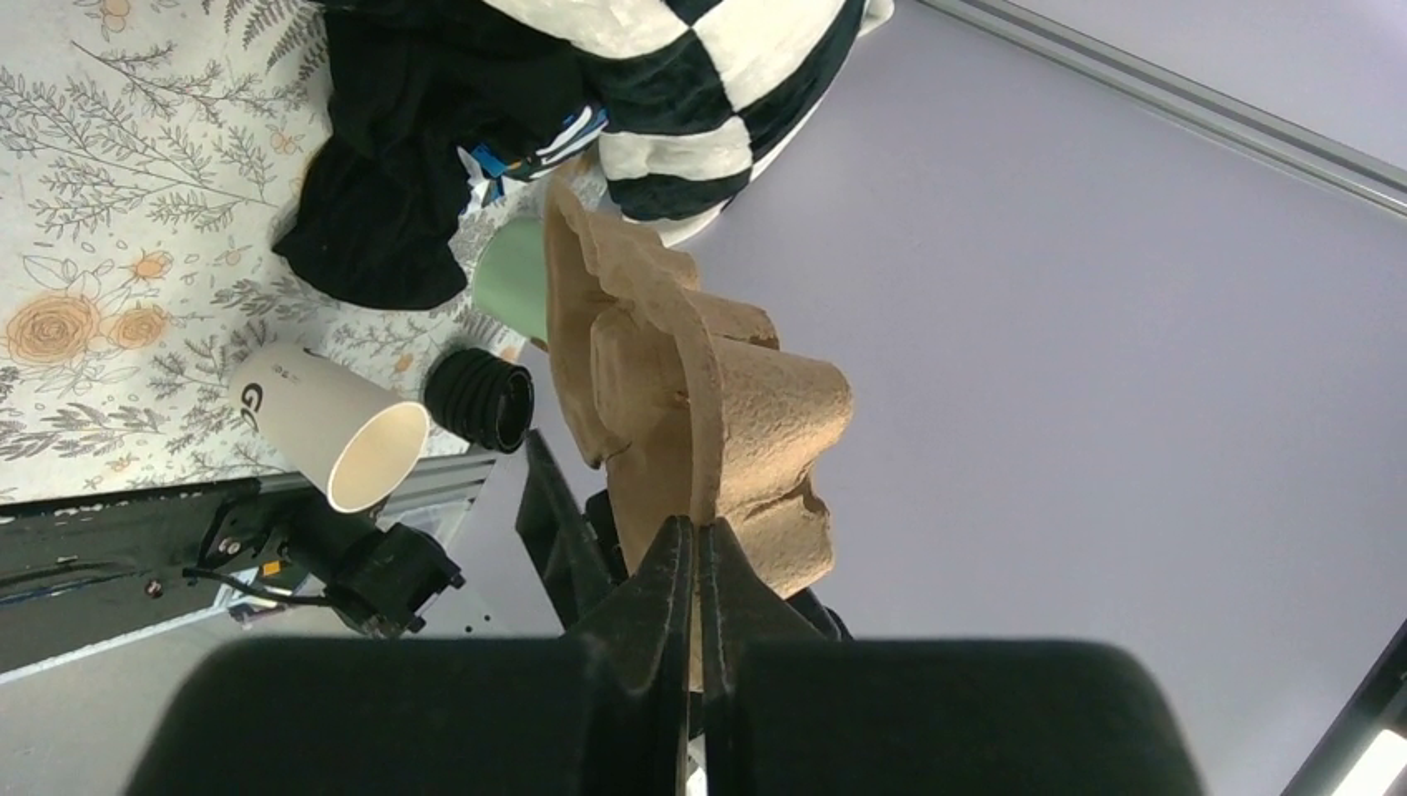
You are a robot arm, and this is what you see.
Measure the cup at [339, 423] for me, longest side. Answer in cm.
12.8 cm
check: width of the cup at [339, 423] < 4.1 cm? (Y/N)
N
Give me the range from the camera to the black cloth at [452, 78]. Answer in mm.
433 mm
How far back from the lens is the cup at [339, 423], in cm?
45.2 cm
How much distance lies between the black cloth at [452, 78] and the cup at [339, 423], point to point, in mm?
226 mm
